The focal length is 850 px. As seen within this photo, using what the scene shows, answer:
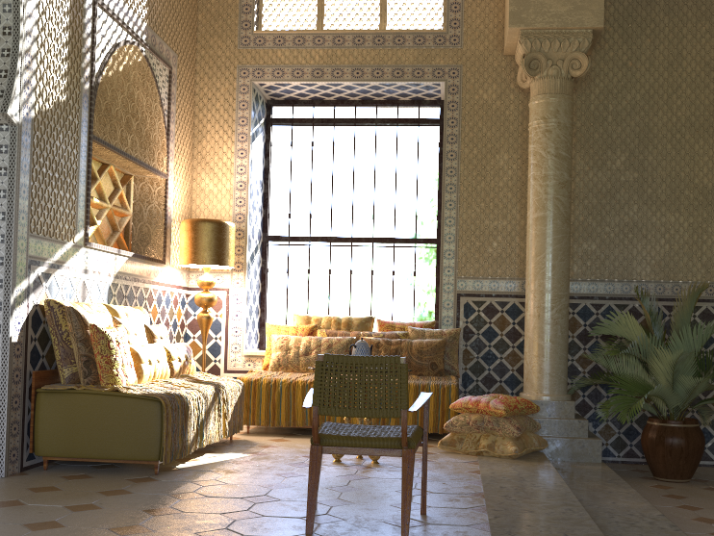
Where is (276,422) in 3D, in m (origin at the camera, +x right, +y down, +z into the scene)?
(-1.03, 1.99, 10.87)

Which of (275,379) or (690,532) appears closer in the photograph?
(690,532)

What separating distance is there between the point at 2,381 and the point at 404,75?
7.25 m

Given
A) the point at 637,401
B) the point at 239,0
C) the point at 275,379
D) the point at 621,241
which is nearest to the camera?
the point at 637,401

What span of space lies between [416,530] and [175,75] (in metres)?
8.06

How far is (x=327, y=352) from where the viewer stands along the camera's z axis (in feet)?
37.4

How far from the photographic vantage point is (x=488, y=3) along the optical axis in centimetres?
1232

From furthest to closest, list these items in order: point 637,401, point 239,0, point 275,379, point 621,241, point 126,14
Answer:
1. point 239,0
2. point 621,241
3. point 275,379
4. point 126,14
5. point 637,401

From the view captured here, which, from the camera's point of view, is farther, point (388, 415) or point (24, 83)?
point (24, 83)

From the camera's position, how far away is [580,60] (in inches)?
438

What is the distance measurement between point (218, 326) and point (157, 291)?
144 cm

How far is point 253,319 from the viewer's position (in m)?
12.9

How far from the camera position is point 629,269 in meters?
11.8

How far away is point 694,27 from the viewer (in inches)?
471

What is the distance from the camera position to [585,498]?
8040mm

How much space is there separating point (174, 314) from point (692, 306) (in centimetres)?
686

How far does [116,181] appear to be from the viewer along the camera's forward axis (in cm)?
1057

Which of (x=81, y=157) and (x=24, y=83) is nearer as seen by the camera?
(x=24, y=83)

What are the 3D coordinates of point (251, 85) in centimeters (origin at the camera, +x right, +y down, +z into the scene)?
(-154, -267, 1265)

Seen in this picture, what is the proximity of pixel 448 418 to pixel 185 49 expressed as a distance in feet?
20.8

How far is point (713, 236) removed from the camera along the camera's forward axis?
11713mm

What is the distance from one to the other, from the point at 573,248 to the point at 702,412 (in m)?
2.78

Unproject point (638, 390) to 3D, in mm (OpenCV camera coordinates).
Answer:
(3259, 1414, 9731)
